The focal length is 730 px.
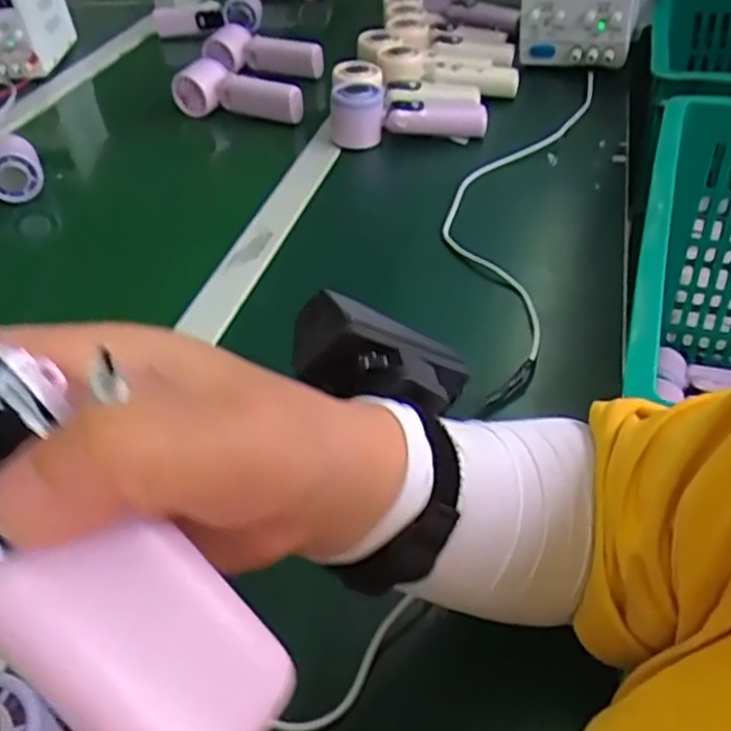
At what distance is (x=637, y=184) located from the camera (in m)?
0.82

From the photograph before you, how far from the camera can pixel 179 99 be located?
92.6 cm

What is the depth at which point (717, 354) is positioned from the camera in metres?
0.87

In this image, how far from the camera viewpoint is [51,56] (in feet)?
3.52

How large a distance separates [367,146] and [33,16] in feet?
1.96

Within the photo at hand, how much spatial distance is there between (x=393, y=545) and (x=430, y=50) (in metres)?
0.82

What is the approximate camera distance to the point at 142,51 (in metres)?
1.20

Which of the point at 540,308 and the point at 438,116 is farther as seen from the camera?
the point at 438,116

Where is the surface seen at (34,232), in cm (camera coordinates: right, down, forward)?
(-36.7, -14.8, 80.5)

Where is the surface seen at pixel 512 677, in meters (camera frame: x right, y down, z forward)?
(0.085, 0.180, 0.420)

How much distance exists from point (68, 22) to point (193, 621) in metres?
1.22

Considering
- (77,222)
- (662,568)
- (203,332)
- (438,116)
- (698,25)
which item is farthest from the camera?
(77,222)

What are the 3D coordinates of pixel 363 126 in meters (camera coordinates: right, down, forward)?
(-0.002, -0.259, 0.789)

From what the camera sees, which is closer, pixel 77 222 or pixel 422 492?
pixel 422 492

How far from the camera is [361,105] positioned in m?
0.78

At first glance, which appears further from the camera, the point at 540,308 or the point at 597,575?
the point at 540,308

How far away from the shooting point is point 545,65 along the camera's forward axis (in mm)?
937

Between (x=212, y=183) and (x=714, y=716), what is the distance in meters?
0.95

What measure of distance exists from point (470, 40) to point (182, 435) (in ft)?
3.01

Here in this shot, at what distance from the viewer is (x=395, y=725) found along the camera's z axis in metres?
0.42

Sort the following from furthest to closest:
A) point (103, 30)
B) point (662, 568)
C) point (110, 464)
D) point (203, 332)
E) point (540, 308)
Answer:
point (103, 30) > point (203, 332) > point (540, 308) > point (662, 568) > point (110, 464)

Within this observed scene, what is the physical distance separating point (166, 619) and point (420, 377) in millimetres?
131

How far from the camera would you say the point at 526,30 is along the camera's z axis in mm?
968
